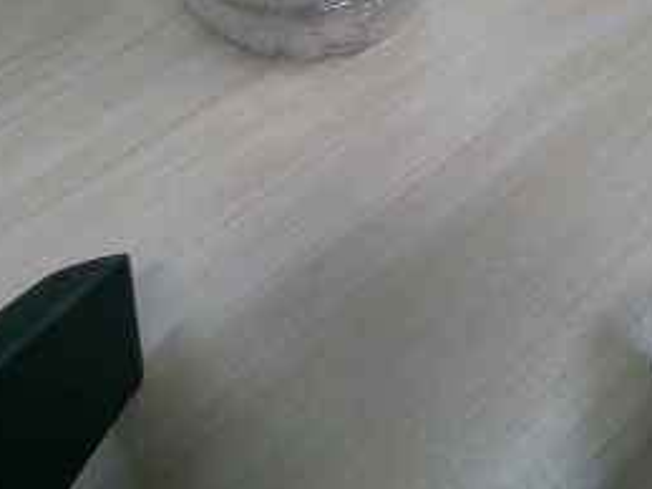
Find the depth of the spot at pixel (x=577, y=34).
131 mm.

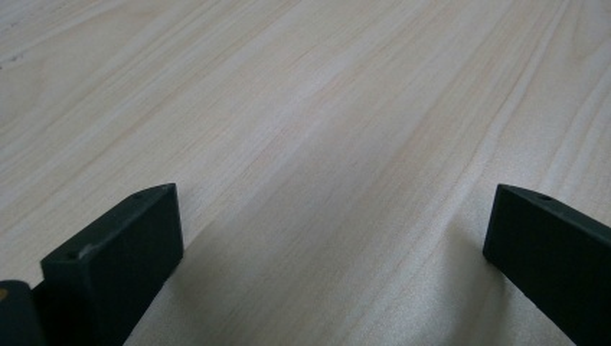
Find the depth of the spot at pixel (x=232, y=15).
151 mm.

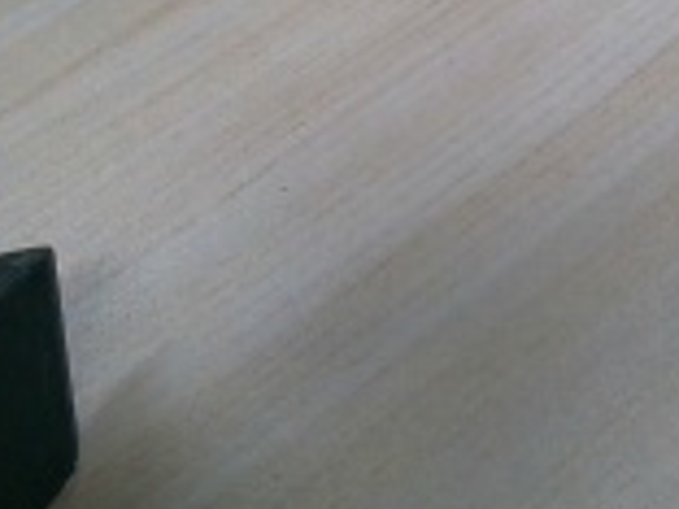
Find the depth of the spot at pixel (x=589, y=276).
104 mm.

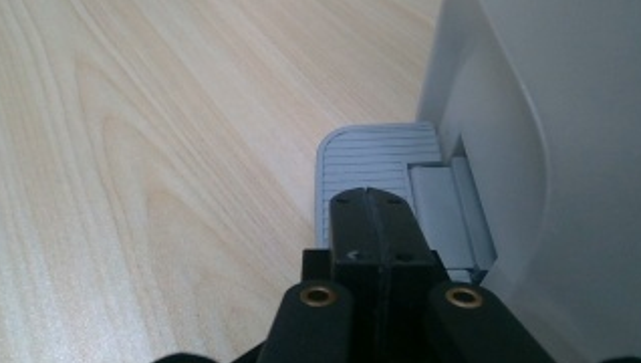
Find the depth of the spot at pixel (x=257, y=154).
157 mm.

